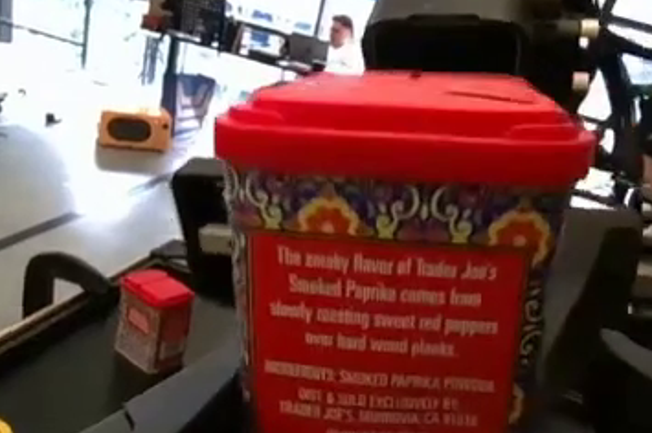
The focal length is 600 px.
Looking at the red spice container at column 157, row 298, how wide is it?
1. 11.6 cm
2. 4.4 cm
3. 7.2 cm
4. 2.7 cm
3
Which has the larger distance to the camera, the red blocky paprika tin at column 403, row 173 or the red spice container at column 157, row 298?
1. the red spice container
2. the red blocky paprika tin
1
How long is the red spice container at column 157, row 298, as best you can tell?
1. 24.3 cm
2. 7.3 cm
3. 16.3 cm
4. 10.9 cm
4
If I drew a straight line from the red blocky paprika tin at column 403, row 173 to the red spice container at column 157, row 298, how long would it be?
1. 58.4 cm
2. 115.2 cm
1
